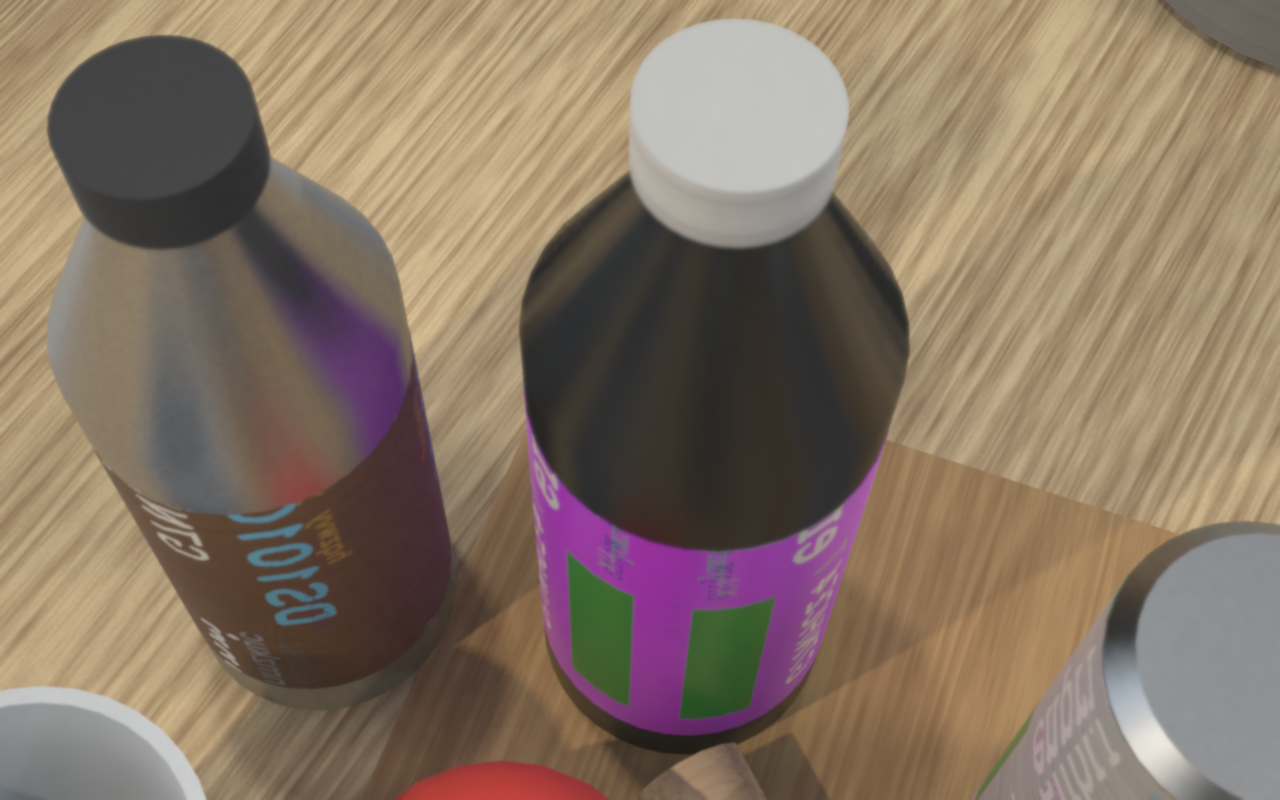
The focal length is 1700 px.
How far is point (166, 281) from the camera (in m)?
0.26
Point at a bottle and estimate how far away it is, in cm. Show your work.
Position in the image: (247, 379)
Edges: (97, 454), (399, 282)
Span in pixels = √((399 − 97)² + (454 − 282)²) = 348 px
Physical span ≈ 5.9 cm
Distance from the camera = focal length × physical span ÷ span in pixels = 1700 × 5.9 ÷ 348 = 28.8 cm
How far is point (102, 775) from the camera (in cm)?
32.5
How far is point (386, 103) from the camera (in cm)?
47.6
